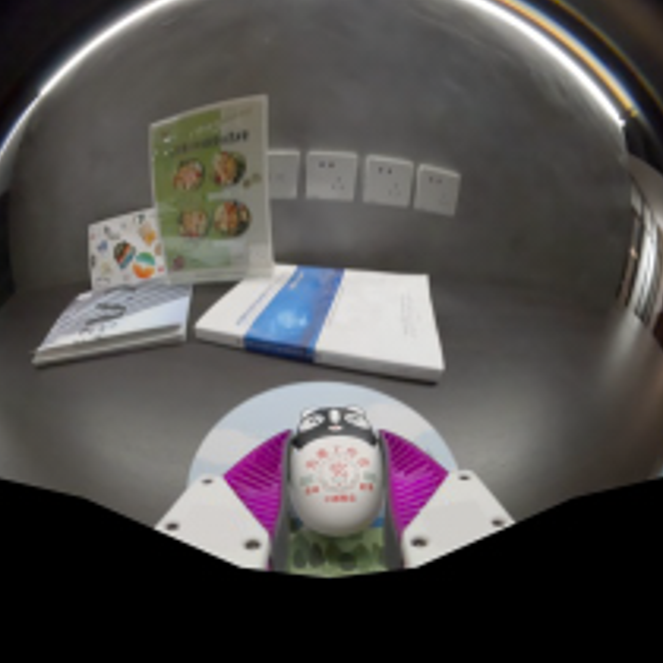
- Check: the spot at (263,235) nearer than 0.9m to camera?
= yes
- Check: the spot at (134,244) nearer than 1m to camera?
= yes
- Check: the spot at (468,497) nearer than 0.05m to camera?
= no
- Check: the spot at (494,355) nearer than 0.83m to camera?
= yes
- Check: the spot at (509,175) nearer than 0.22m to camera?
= no
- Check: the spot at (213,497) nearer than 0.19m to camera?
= yes
